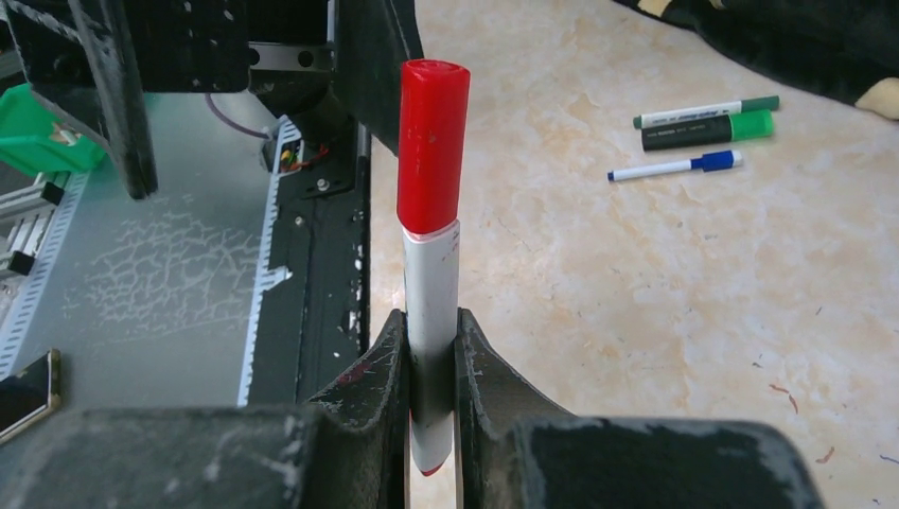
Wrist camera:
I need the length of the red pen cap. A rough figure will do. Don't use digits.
Three centimetres
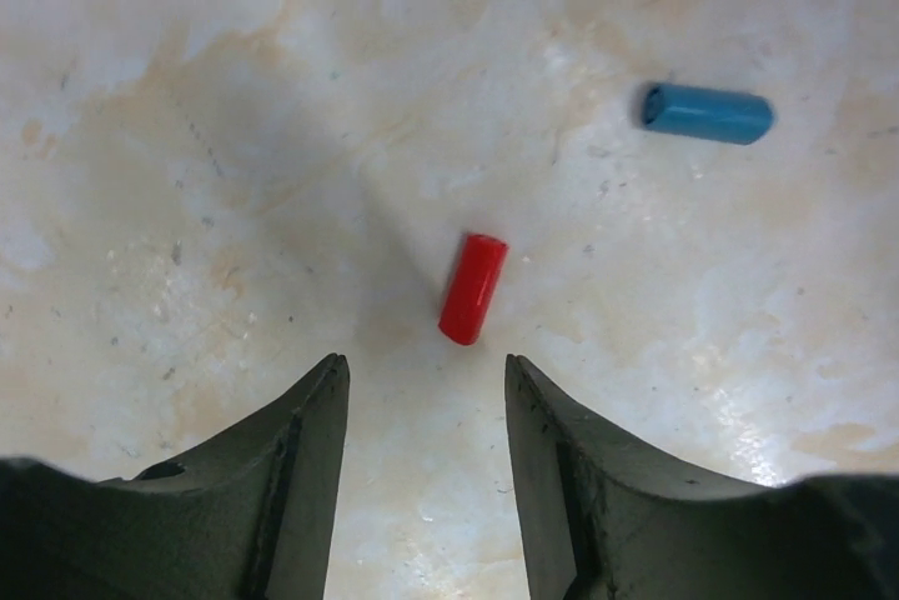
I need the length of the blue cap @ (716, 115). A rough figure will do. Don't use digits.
Three centimetres
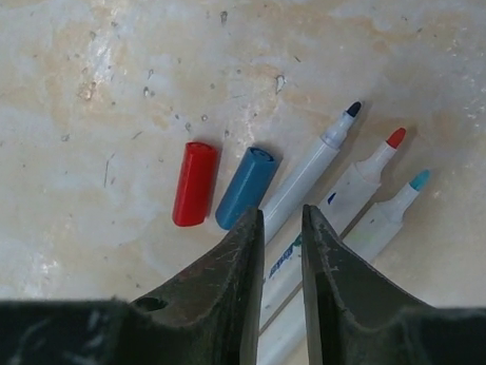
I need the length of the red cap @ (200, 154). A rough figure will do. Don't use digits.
Three centimetres
